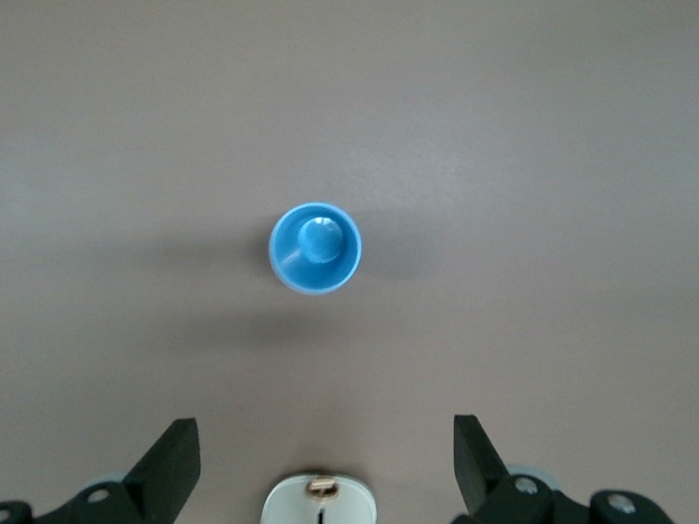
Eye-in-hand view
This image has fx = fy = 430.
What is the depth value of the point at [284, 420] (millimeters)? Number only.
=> 527
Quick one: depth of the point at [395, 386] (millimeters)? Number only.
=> 522
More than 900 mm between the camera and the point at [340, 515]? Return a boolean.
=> false
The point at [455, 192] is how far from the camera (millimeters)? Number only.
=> 495
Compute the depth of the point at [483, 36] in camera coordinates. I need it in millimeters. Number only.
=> 473
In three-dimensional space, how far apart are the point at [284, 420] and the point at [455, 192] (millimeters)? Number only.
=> 341
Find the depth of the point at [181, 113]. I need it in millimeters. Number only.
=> 481
